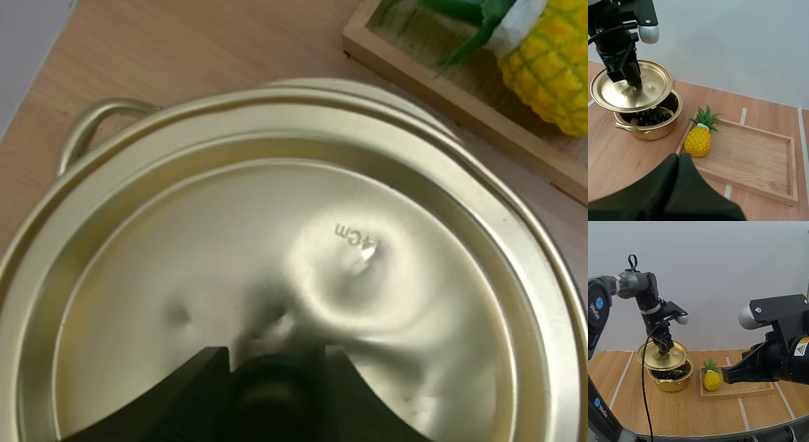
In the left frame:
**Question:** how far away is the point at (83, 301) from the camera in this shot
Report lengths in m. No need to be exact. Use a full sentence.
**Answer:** In camera coordinates, the point at (83, 301) has a depth of 0.14 metres.

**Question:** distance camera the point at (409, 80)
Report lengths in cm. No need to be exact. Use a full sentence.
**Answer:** From where the picture was taken, the point at (409, 80) is about 23 centimetres away.

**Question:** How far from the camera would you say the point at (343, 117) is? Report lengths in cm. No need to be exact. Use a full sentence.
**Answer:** Relative to the camera, the point at (343, 117) sits at a depth of 13 centimetres.

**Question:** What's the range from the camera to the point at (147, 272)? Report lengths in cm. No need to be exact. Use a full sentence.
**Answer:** Relative to the camera, the point at (147, 272) sits at a depth of 14 centimetres.

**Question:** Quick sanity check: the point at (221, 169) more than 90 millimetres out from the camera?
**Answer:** Yes

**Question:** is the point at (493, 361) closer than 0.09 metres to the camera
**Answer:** No

